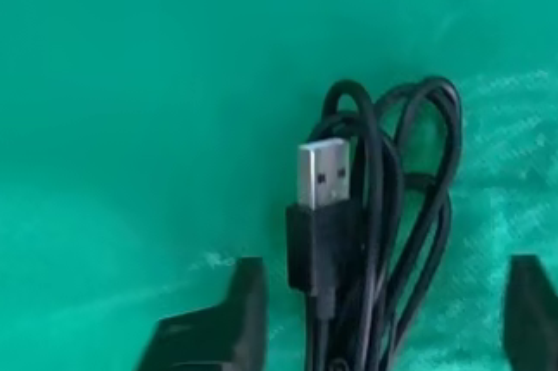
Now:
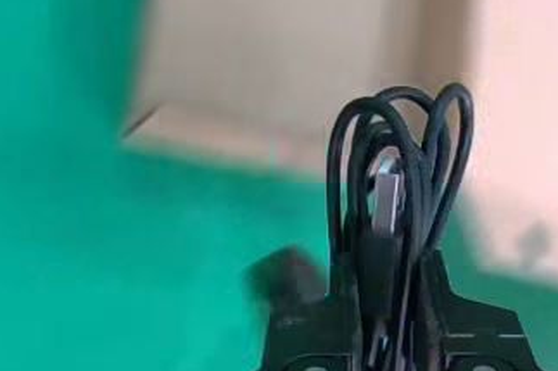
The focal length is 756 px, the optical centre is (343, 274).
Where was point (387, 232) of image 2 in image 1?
moved
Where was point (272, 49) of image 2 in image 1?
out of view
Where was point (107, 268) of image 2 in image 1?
out of view
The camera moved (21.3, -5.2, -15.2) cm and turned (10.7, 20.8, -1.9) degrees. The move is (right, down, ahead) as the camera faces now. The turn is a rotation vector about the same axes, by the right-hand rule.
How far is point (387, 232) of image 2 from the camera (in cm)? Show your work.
Match in image 1: it moved, so can't triangulate
Depth ≈ 15.5 cm
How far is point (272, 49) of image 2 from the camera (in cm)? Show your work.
Match in image 1: out of view, so can't triangulate
Depth ≈ 39.8 cm
